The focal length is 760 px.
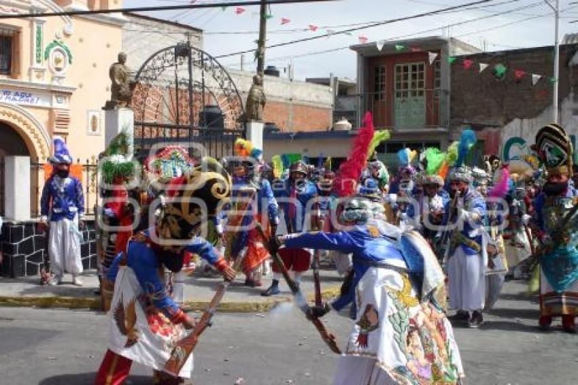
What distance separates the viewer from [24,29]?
19703mm

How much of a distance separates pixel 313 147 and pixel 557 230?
1981cm

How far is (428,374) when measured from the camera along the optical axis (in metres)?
4.38

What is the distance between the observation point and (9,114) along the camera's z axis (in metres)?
19.1

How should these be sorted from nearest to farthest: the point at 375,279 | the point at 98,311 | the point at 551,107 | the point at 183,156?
the point at 375,279
the point at 183,156
the point at 98,311
the point at 551,107

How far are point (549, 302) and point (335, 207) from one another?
12.1 ft

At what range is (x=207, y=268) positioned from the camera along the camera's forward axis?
11.9 meters

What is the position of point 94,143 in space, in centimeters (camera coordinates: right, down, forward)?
(-555, -141, 2162)

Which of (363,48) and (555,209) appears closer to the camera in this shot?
(555,209)

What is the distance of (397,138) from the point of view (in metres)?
27.0

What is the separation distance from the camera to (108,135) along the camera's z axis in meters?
11.7

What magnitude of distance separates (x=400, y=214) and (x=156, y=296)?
624 centimetres

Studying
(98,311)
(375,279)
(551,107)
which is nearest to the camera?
(375,279)

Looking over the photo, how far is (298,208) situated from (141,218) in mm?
4852

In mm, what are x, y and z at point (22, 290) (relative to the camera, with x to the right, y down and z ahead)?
(-3566, 1313, 10102)

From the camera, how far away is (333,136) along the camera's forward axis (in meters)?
27.1

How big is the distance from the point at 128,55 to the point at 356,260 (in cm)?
2599

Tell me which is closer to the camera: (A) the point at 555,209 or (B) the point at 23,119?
(A) the point at 555,209

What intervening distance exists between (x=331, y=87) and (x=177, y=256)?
36.2m

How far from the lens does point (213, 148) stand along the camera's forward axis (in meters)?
15.5

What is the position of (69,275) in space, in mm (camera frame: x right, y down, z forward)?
(-3306, 1256, 11398)

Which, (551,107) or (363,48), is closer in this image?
(551,107)

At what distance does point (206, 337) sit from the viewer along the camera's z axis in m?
7.76
